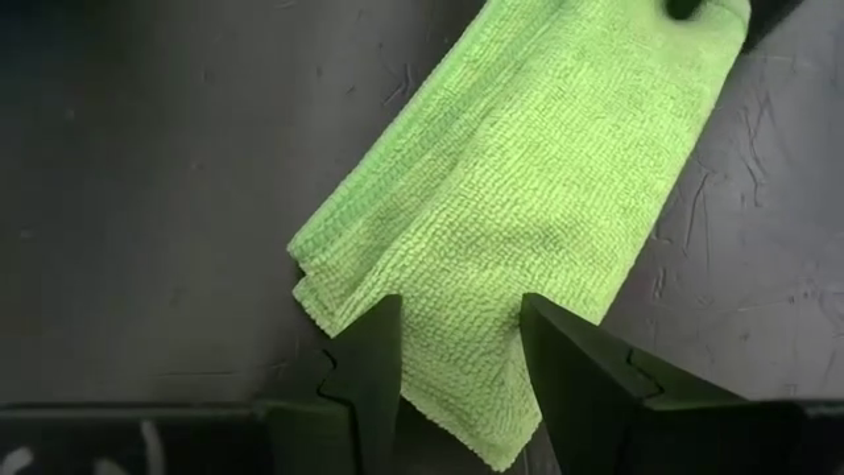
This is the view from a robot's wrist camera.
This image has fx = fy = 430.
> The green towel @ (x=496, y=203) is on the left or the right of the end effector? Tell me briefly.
The green towel @ (x=496, y=203) is positioned to the gripper's right.
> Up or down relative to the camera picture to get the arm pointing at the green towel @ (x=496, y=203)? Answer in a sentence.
To point right at the green towel @ (x=496, y=203), the image-frame shift for the gripper is up.
